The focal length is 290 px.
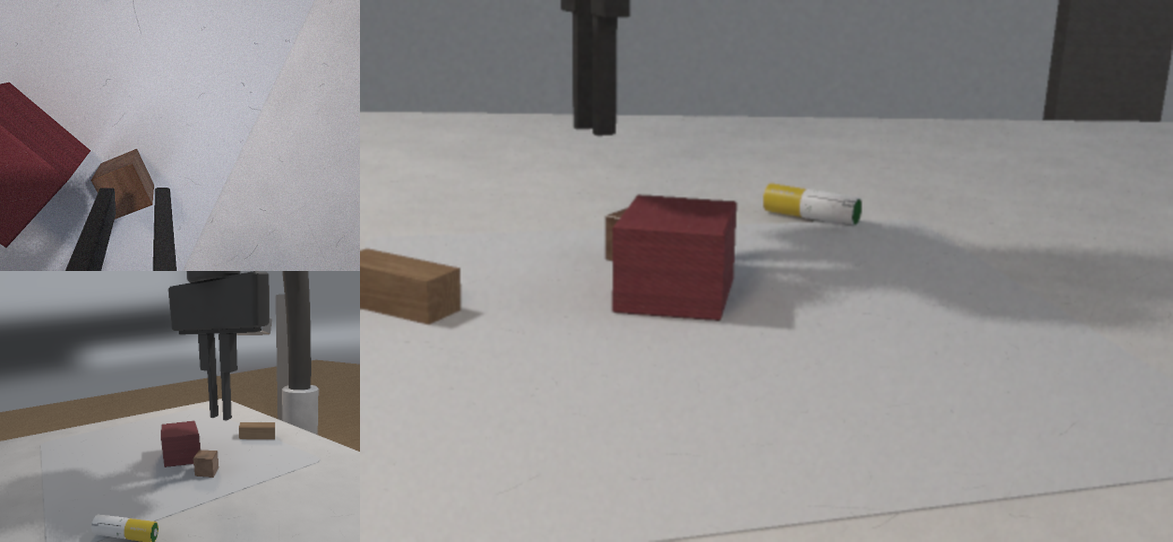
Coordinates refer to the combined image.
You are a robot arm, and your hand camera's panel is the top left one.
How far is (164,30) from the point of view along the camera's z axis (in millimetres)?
177

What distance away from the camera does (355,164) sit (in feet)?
0.689

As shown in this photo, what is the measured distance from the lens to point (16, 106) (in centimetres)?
16.4

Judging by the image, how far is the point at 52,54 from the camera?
177mm

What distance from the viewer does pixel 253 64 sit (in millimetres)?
186

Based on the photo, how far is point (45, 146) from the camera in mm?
157

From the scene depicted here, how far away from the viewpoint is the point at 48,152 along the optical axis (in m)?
0.155

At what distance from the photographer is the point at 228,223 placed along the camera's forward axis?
0.219 m
